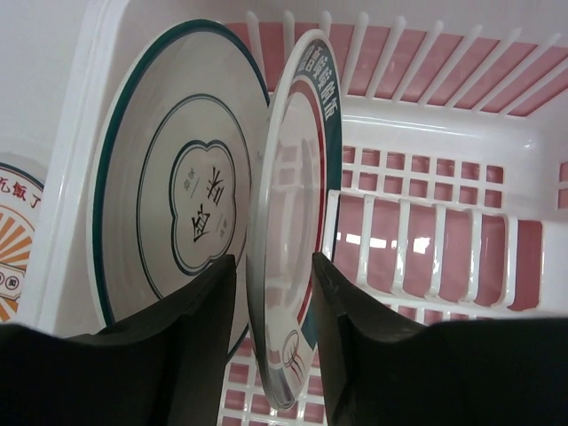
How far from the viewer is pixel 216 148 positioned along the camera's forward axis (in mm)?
195

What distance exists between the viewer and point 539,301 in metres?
0.221

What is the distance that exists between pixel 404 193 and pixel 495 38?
11.9 centimetres

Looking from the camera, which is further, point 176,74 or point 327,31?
point 327,31

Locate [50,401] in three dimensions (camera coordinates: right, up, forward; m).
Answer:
(-0.026, -0.020, 0.038)

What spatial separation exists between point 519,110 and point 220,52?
8.42 inches

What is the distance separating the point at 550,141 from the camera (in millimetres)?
257

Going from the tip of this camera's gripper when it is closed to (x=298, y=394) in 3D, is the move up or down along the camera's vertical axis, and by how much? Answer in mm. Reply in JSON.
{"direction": "down", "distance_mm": 72}

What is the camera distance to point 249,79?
20.3 centimetres

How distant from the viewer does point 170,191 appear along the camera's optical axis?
0.159 meters

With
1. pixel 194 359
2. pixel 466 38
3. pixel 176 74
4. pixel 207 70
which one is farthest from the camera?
pixel 466 38

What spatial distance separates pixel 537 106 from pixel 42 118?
15.48 inches

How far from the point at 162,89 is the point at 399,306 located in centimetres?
21.7

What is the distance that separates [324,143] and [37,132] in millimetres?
254

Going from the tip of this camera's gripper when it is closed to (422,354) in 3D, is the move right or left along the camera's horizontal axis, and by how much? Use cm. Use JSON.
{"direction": "right", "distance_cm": 1.9}

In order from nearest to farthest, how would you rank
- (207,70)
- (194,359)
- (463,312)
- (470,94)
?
(194,359) < (207,70) < (470,94) < (463,312)

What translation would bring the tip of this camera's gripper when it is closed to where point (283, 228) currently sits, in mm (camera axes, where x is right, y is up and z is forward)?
(4, 12, 33)

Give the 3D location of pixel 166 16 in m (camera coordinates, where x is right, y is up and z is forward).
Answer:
(-0.058, 0.097, 0.168)

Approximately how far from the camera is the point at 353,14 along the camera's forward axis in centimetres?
17.9

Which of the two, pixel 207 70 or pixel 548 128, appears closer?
pixel 207 70

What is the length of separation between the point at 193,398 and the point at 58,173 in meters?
0.115

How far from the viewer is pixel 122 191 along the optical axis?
12.4 centimetres

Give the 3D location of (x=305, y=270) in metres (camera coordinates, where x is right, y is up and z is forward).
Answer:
(0.012, -0.034, 0.218)

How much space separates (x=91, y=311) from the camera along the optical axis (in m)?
0.156

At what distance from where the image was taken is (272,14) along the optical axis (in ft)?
0.595

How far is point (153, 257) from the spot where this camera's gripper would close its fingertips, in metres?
0.051
